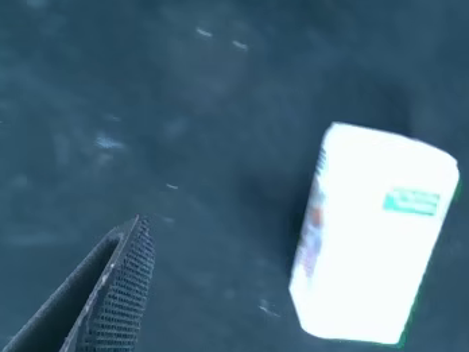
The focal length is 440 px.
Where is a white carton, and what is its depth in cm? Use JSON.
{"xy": [386, 180], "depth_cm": 15.1}
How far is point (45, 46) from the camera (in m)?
0.155
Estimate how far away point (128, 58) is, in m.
0.160
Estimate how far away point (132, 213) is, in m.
0.185
